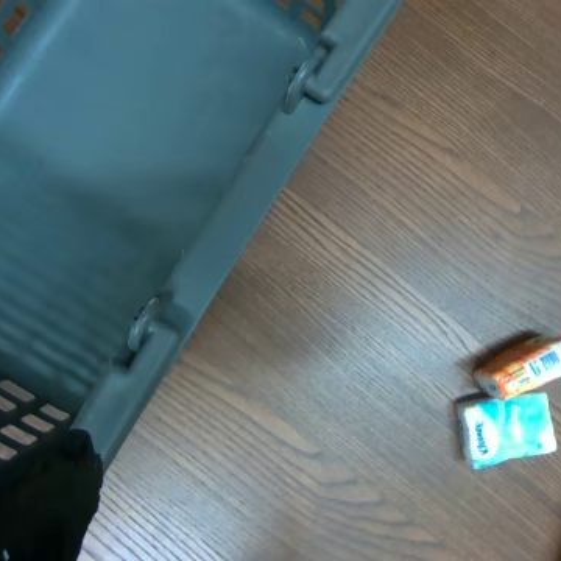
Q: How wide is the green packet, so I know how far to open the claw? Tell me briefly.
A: Looks like 1.9 in.
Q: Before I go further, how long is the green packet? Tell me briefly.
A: It's 3.0 in long.
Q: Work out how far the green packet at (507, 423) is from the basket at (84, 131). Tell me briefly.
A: Just about 16.6 in.
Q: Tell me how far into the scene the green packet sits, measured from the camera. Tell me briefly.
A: About 16.7 in.
